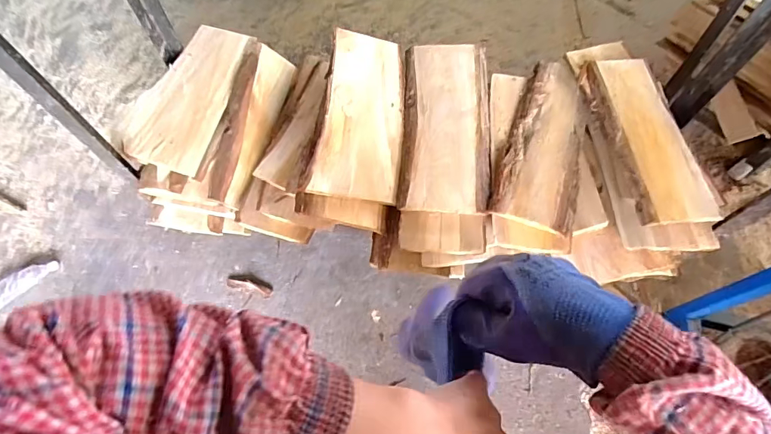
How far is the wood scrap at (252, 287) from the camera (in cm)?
141.9
